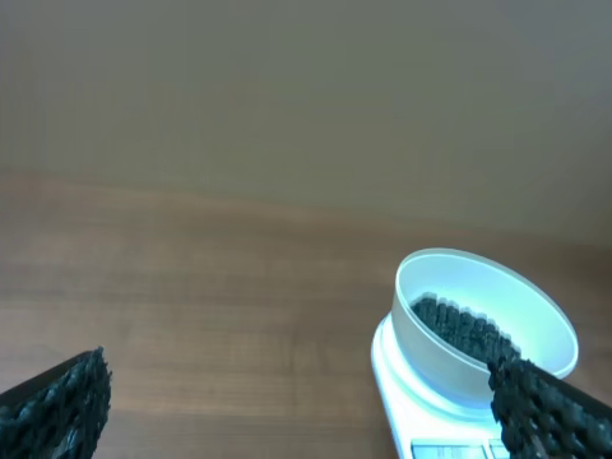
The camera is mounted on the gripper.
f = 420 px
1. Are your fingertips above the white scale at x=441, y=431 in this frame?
Yes.
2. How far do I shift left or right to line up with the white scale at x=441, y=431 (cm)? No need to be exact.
Right 11cm.
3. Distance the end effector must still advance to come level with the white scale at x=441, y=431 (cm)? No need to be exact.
Around 17cm.
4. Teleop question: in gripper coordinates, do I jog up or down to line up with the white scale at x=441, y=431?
Down.
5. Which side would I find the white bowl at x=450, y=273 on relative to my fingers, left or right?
Right.
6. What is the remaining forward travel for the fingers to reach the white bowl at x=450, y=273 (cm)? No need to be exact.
Around 32cm.
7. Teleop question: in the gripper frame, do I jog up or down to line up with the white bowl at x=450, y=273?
Down.
